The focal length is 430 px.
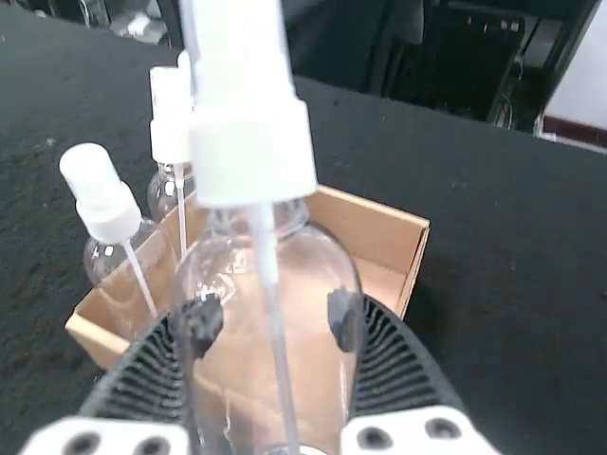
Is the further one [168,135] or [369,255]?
[369,255]

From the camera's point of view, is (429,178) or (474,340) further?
(429,178)

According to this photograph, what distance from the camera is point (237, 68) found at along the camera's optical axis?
0.08 meters

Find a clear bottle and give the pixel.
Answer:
(270, 283)

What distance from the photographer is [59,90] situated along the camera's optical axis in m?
0.42

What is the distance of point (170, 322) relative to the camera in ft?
0.35

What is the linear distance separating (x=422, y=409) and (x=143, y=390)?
0.182 ft

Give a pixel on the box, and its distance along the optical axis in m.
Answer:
(398, 227), 0.284 m

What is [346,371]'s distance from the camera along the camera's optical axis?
0.10 meters

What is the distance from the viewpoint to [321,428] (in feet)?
0.34

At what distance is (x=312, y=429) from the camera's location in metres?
0.10

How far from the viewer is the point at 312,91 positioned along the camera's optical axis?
0.42 m

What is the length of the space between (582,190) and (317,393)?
1.054ft

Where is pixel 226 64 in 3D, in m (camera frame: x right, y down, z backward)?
(-0.014, -0.031, -0.084)

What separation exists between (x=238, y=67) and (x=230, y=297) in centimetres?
4.8

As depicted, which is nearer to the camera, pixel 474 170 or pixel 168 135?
pixel 168 135

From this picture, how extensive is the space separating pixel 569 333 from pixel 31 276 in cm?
34.1

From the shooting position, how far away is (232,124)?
8.4cm

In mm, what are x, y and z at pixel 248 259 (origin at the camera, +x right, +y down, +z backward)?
(-11, 8, -96)
